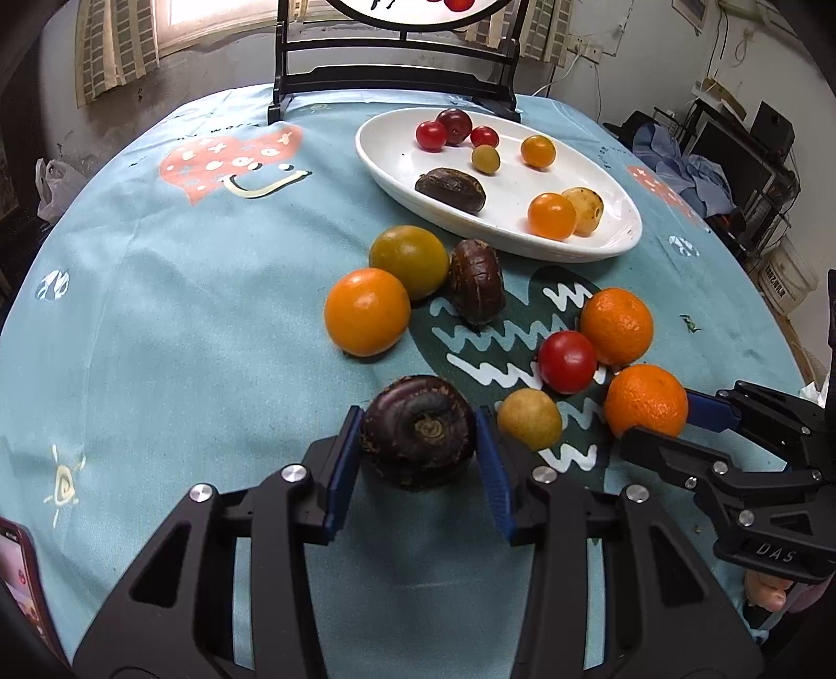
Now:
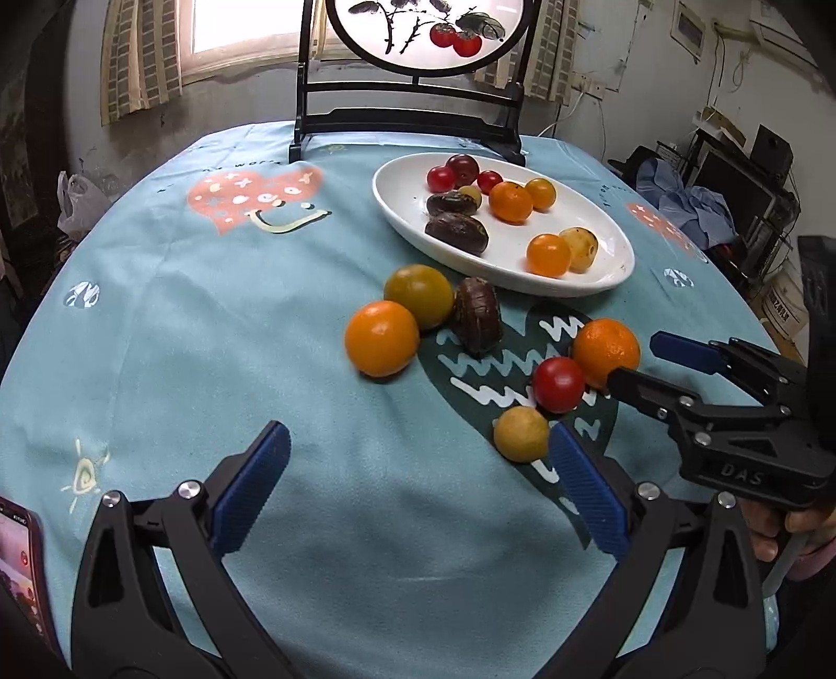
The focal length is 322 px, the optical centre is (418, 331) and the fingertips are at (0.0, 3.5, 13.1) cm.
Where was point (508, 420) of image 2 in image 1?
[514, 406]
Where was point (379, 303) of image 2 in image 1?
[363, 271]
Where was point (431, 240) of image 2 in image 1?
[422, 198]
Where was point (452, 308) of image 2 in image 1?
[447, 275]
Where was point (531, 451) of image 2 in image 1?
[539, 441]
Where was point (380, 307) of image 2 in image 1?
[364, 275]
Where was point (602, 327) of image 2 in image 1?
[614, 298]
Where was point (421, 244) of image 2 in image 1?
[411, 203]
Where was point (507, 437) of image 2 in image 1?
[513, 425]
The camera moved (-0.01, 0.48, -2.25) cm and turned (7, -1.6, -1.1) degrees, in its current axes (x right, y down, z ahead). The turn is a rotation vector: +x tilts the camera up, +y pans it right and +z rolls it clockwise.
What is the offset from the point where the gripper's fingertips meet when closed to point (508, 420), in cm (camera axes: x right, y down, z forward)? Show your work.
Match in image 1: (514, 406)
Lens distortion: small
With the camera's turn undone = (514, 406) rotated by (-7, 1.6, 1.1) degrees = (526, 452)
Shift in y = 452 - 420 = 32 px
Pixels from centre = 452 - 331 = 121 px
Depth = (focal length · move down - pixels from centre · move ahead) / shift = (322 · 0.48 - 121 · (-2.25)) / 32 = (154.56 - (-272.25)) / 32 = 426.81 / 32 = 13.3 cm
Right of the camera ≈ 4.0 cm
Down from the camera ≈ 3.9 cm
From the fingertips = (right, down, depth) - fingertips = (4.0, 3.9, 13.3) - (0.0, 3.5, 13.1) = (4.0, 0.4, 0.2) cm
Between the fingers? maybe
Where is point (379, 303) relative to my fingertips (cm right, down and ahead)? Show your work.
Match in image 1: (363, 271)
Lens distortion: small
With the camera's turn undone = (363, 271) rotated by (-7, 1.6, 1.1) degrees = (374, 310)
Shift in y = 310 - 303 = 7 px, too small to triangulate
Depth by eye ≈ 16.2 cm
Right of the camera = (x - centre x) · depth / focal length = (379 - 418) · 16.2 / 322 = -2.0 cm
Down from the camera = (y - centre y) · depth / focal length = (303 - 331) · 16.2 / 322 = -1.4 cm
From the fingertips = (right, down, depth) - fingertips = (-2.0, -1.4, 16.2) - (0.0, 3.5, 13.1) = (-2.0, -4.9, 3.1) cm
Between the fingers? no
